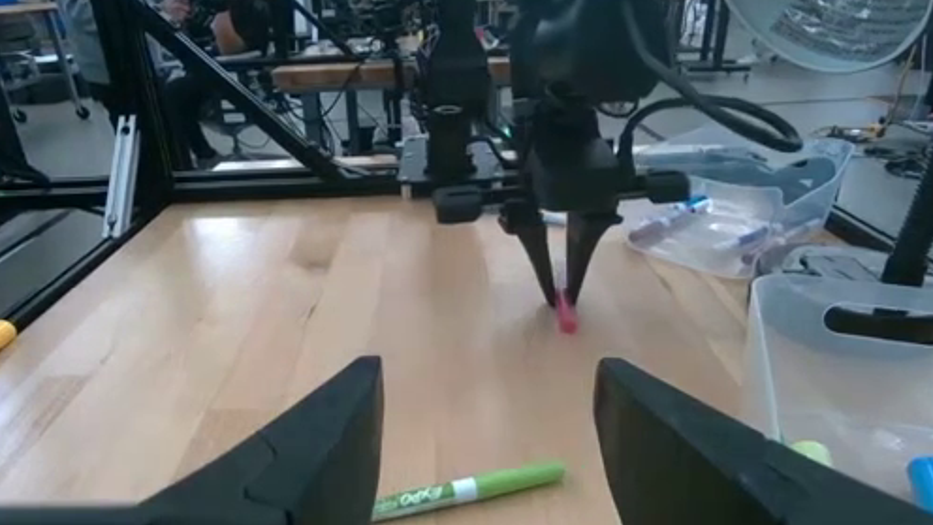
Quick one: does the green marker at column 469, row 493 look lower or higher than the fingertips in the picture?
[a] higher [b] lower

[b]

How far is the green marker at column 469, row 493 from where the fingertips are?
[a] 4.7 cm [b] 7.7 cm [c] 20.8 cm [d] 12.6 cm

[c]

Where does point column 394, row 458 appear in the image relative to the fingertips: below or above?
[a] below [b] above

[a]

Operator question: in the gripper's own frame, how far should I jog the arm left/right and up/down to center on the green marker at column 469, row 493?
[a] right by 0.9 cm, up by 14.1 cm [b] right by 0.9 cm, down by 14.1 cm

[b]

